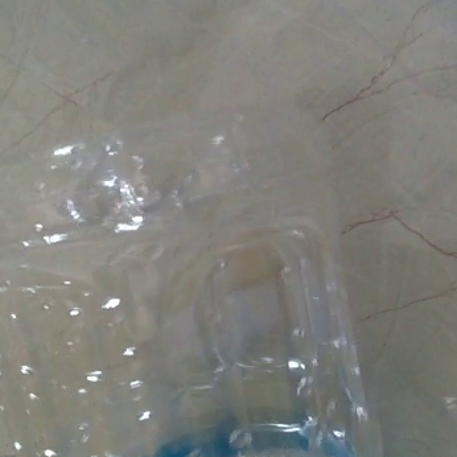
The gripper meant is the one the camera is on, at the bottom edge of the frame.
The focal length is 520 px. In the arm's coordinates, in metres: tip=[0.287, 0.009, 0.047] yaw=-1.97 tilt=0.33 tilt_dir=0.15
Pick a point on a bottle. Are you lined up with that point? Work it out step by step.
Bottle: at (177, 369)
Spot straight below the gripper: (243, 375)
Gap right in the picture ≈ -0.017 m
Gap up in the picture ≈ 0.001 m
Picture right, in the arm's axes = (cos(yaw), sin(yaw)) = (cos(-1.97), sin(-1.97)) = (-0.389, -0.921)
Picture up, in the arm's axes = (-sin(yaw), cos(yaw)) = (0.921, -0.389)
Move = gap right × picture right + gap up × picture up = -0.017 × (-0.389, -0.921) + 0.001 × (0.921, -0.389) = (0.008, 0.015) m
Target = tip + move = (0.287, 0.009) + (0.008, 0.015) = (0.295, 0.024) m
Length of the move = √(0.008² + 0.015²) = 0.017 m
Lined up (within 0.02 m)? 0.017 < 0.02, so yes
